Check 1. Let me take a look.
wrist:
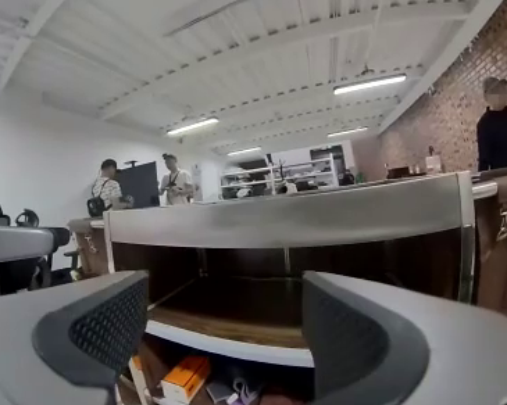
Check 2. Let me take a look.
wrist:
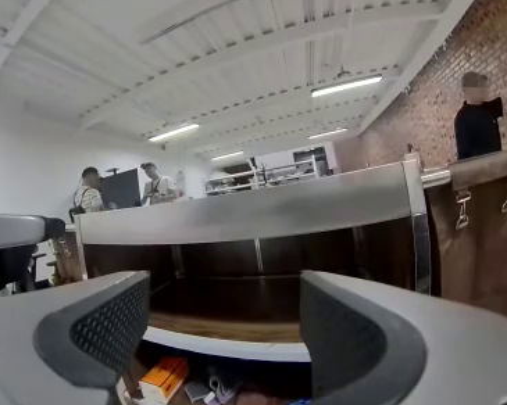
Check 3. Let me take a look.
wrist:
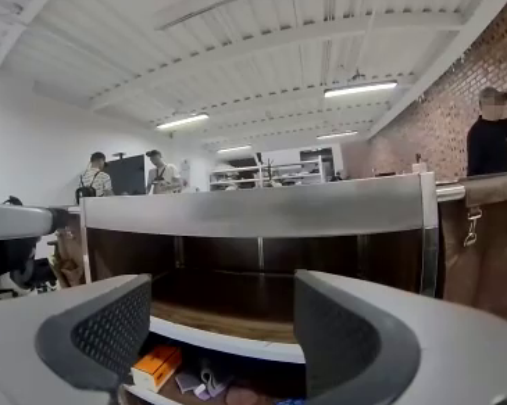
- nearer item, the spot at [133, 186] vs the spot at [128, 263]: The spot at [128, 263].
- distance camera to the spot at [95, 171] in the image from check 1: 3.05m.
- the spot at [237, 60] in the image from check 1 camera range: 2.24m.
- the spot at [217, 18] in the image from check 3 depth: 1.70m.
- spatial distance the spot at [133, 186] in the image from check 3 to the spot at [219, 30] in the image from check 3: 2.50m.
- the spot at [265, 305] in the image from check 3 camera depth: 0.56m.
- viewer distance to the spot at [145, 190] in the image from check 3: 2.83m.
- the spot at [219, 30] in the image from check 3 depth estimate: 1.88m.
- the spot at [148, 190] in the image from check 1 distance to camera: 2.94m.
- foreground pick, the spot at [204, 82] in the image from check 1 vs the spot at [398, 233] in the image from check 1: The spot at [398, 233] in the image from check 1.
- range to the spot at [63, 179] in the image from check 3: 2.59m.
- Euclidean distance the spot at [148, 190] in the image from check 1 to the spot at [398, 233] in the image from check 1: 3.22m.
